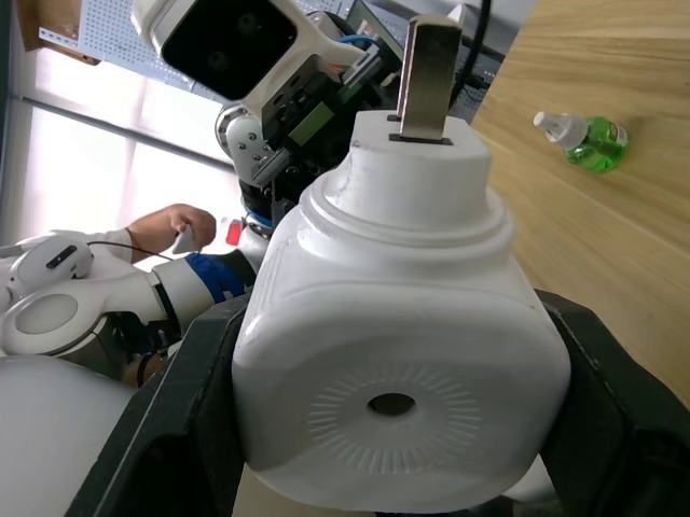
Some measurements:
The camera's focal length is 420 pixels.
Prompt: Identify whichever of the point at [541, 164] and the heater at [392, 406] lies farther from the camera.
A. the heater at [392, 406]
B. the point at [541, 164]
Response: B.

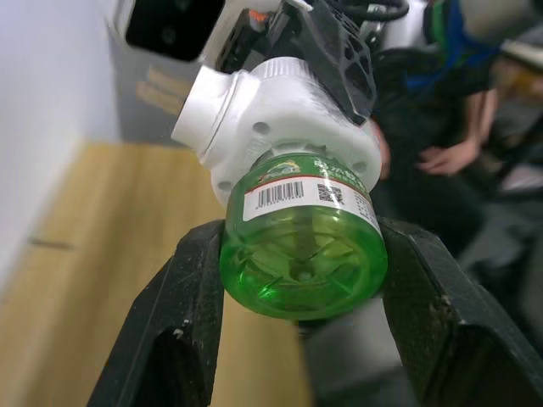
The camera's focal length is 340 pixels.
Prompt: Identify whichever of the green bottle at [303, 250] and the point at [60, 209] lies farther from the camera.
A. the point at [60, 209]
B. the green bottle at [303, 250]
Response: A.

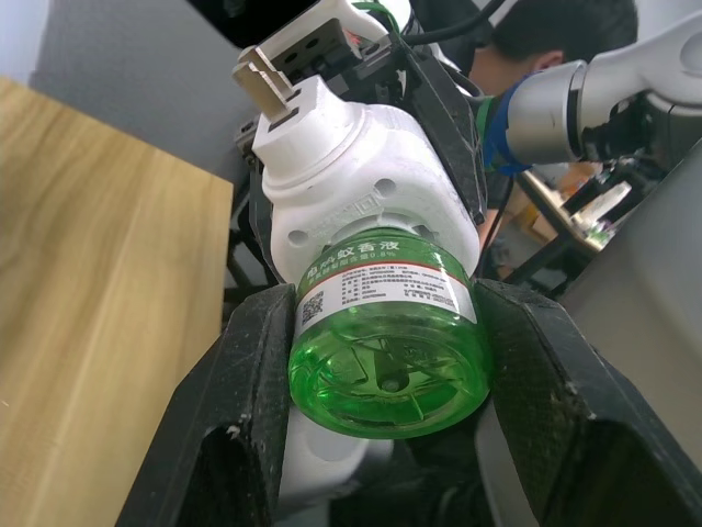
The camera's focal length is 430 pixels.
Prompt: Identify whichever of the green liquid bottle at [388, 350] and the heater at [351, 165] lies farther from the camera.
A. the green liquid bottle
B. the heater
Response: B.

